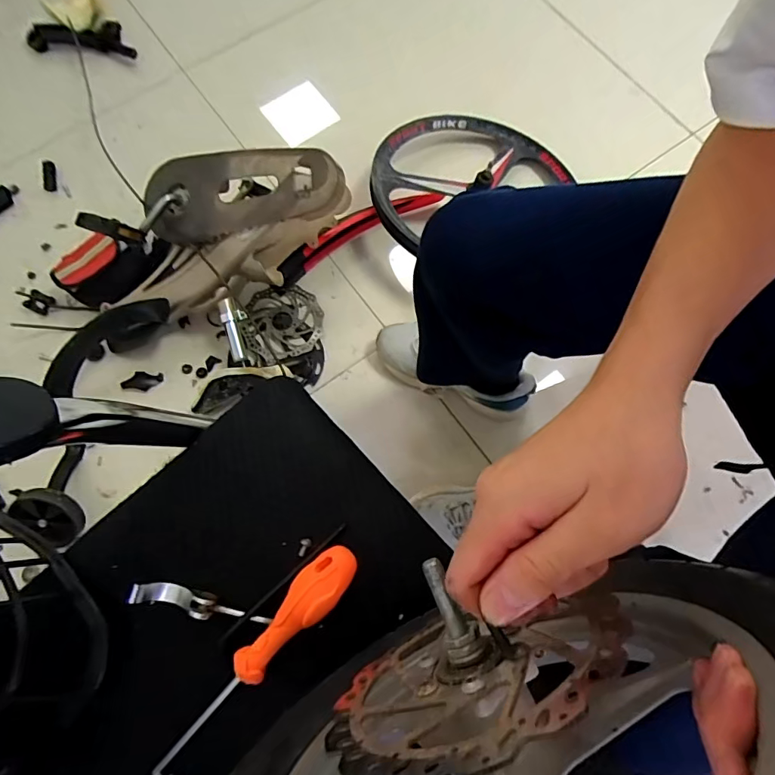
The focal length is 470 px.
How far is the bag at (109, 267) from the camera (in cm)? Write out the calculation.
Edge pixels: (75, 300), (155, 238)
Actual size ≈ 18.9 cm
Apparent size = √((155 - 75)² + (300 - 238)²) = 101 px
Distance from the camera = focal length · actual size / apparent size = 470 · 18.9 / 101 = 88.0 cm
